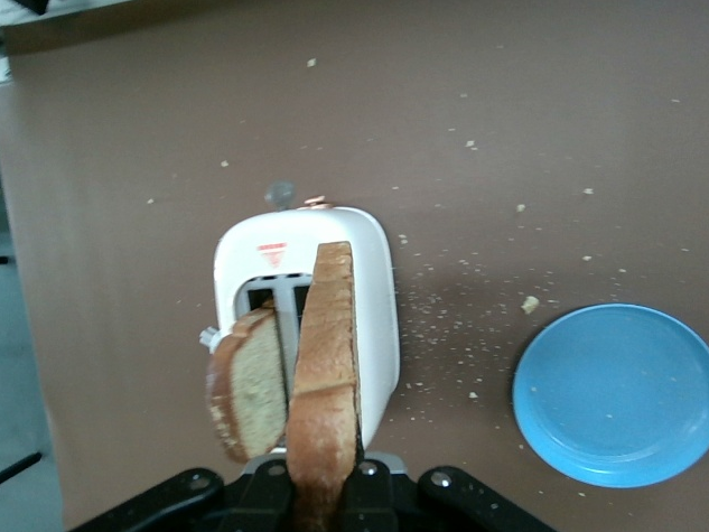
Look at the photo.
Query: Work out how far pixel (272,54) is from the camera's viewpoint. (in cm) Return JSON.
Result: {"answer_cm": 49.8}
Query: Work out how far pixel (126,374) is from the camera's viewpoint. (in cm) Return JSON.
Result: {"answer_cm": 59.3}
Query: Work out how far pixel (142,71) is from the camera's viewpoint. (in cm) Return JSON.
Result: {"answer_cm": 53.4}
